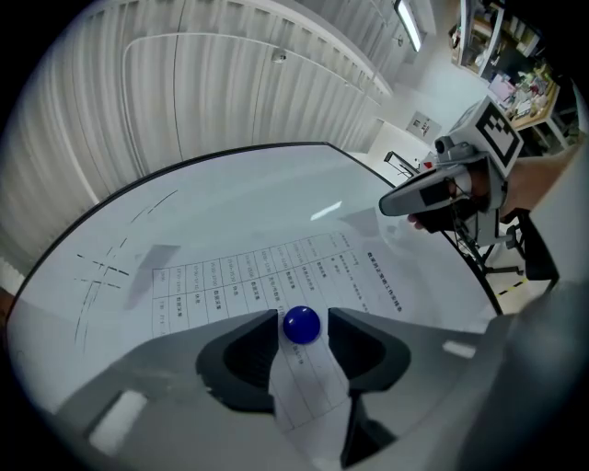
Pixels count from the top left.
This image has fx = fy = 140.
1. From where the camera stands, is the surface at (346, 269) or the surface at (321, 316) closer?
the surface at (321, 316)
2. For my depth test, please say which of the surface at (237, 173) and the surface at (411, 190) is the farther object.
Probably the surface at (237, 173).
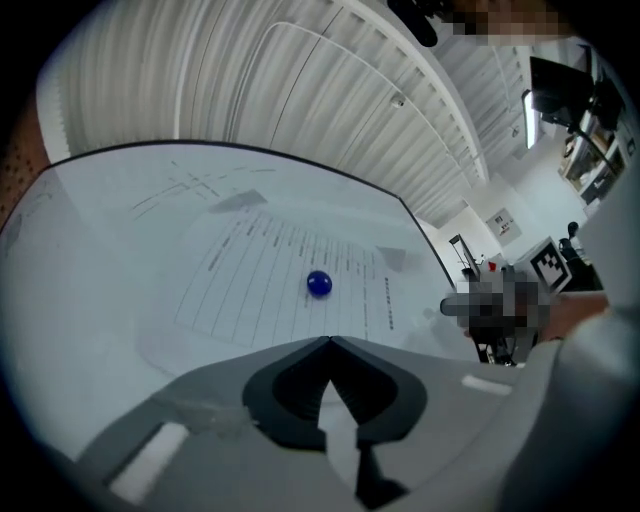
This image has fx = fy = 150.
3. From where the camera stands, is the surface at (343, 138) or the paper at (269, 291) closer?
the paper at (269, 291)
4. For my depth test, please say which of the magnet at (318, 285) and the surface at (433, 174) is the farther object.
Probably the surface at (433, 174).
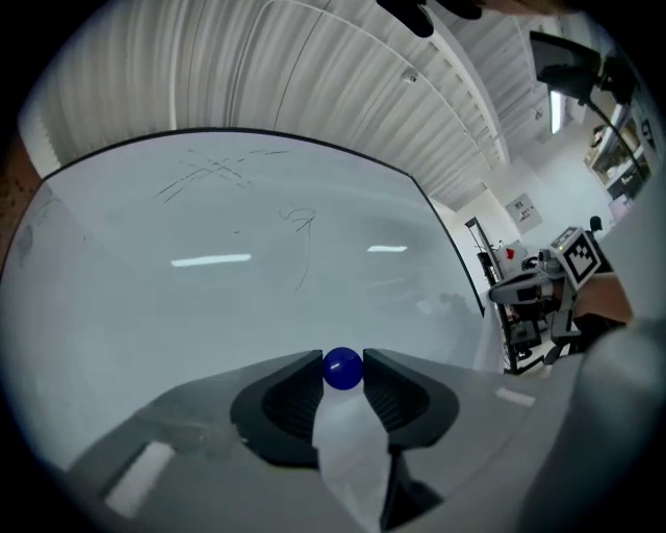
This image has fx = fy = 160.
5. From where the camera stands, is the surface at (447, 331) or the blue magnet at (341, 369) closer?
the blue magnet at (341, 369)
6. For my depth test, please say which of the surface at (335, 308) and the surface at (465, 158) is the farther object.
Probably the surface at (465, 158).
